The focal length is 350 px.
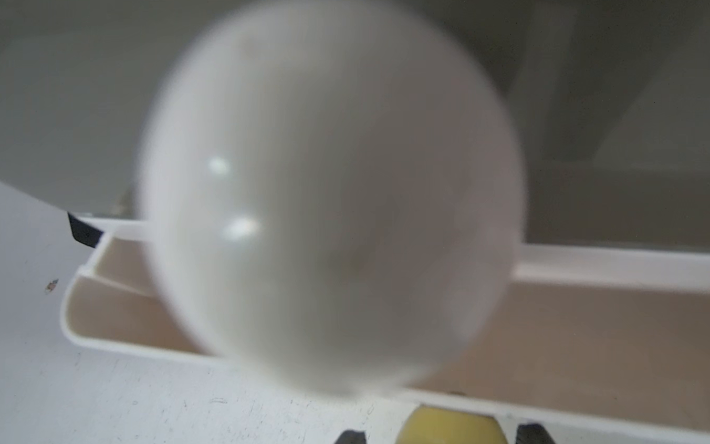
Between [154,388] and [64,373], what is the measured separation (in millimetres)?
77

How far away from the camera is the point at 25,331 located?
0.31 m

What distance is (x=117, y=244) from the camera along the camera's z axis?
0.11 metres

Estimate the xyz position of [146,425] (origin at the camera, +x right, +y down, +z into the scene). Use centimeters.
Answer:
(-12.3, 11.7, 23.7)

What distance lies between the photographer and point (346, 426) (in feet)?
0.62

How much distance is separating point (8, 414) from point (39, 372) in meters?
0.03

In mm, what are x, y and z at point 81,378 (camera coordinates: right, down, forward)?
(-179, 99, 271)

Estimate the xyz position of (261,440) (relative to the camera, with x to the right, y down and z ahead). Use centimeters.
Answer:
(-5.0, 11.5, 20.5)

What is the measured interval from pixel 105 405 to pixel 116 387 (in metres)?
0.01

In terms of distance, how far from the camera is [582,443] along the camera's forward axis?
146 mm

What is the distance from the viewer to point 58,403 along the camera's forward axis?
268mm

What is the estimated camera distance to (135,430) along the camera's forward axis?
0.24 m

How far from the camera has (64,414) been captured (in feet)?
0.86

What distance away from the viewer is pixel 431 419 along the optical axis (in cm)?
8.0

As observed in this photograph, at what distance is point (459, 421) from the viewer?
3.07 inches
